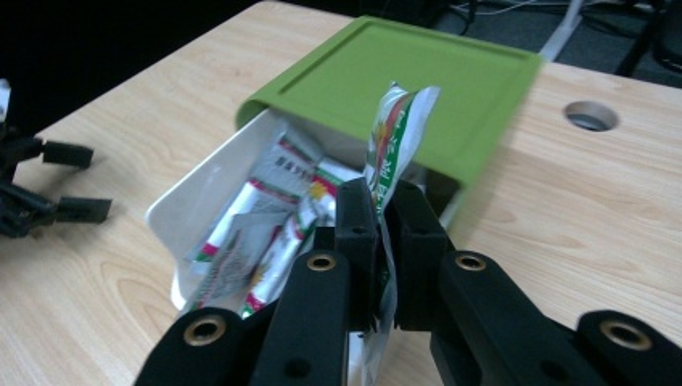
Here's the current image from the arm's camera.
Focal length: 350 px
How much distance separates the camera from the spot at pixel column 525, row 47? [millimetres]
That's 1504 millimetres.

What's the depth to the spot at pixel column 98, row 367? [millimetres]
I'd say 245 millimetres.

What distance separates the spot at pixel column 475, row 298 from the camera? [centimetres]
Looks like 6.1 centimetres.

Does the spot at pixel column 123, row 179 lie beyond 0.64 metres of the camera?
no

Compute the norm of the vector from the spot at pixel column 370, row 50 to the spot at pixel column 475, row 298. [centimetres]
21.0 centimetres or so.

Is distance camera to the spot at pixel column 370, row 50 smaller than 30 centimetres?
yes

